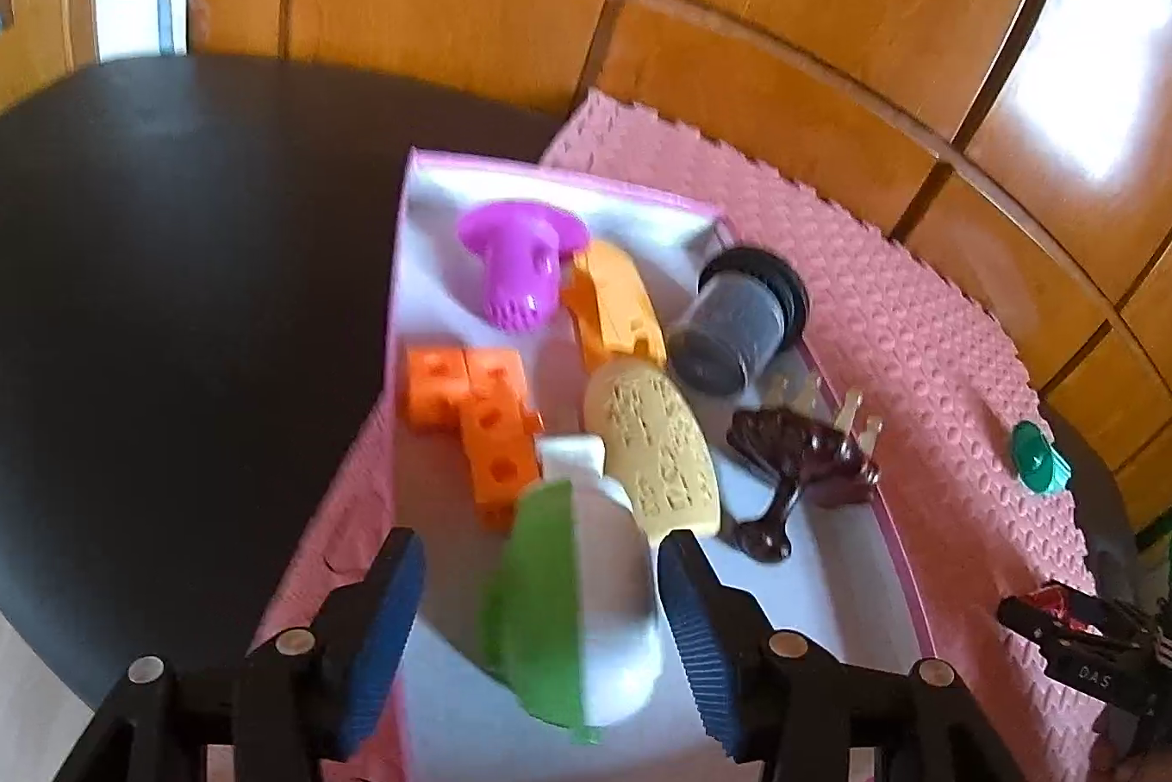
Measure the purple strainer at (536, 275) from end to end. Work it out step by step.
Actual span: about 5.0 cm
Endpoints: (512, 201), (550, 317)
Span in pixels = sqrt((550 - 512)^2 + (317 - 201)^2) = 122 px
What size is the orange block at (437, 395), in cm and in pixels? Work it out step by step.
Actual span: about 2.8 cm
Endpoints: (437, 347), (437, 429)
Span in pixels = 429 - 347 = 82 px
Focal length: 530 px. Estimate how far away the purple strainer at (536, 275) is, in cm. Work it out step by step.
Distance from the camera = focal length * actual span / span in pixels = 530 * 5.0 / 122 = 21.7 cm
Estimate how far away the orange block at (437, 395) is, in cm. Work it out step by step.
Distance from the camera = focal length * actual span / span in pixels = 530 * 2.8 / 82 = 18.1 cm
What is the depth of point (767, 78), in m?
0.410
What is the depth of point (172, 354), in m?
0.208
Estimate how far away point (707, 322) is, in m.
0.204
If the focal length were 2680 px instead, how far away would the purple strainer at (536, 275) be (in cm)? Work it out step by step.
Distance from the camera = focal length * actual span / span in pixels = 2680 * 5.0 / 122 = 109.8 cm
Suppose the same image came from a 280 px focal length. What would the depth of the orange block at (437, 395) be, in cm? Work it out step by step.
Distance from the camera = focal length * actual span / span in pixels = 280 * 2.8 / 82 = 9.6 cm
